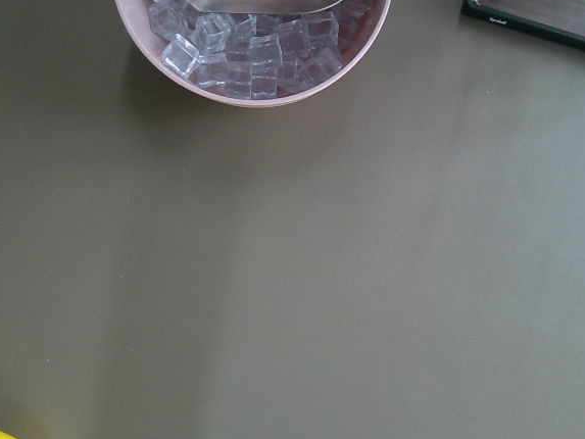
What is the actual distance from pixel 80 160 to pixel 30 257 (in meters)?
0.10

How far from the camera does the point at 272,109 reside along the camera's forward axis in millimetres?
429

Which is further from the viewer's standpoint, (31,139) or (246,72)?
(31,139)

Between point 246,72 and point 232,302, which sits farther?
point 232,302

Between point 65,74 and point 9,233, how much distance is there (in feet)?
0.49

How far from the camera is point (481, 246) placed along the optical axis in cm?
43.0

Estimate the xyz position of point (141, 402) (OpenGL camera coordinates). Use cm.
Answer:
(-13.3, -16.1, -42.2)

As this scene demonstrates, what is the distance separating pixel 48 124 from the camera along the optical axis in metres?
0.42

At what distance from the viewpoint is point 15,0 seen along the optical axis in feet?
1.40

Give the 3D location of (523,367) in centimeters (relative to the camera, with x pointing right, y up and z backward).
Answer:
(21.1, -13.5, -42.8)

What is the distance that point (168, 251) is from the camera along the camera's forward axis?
425 millimetres

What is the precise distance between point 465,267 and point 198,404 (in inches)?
10.59

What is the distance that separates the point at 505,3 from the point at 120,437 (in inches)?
20.65

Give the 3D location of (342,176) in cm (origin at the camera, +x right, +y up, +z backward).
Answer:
(4.6, 4.0, -42.9)

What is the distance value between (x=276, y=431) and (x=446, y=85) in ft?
1.15

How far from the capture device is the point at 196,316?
424 millimetres

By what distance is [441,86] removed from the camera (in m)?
0.43

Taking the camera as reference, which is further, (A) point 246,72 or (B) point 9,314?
(B) point 9,314

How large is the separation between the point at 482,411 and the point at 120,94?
0.43 meters

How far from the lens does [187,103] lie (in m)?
0.43

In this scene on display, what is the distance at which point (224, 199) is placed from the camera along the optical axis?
0.43 m
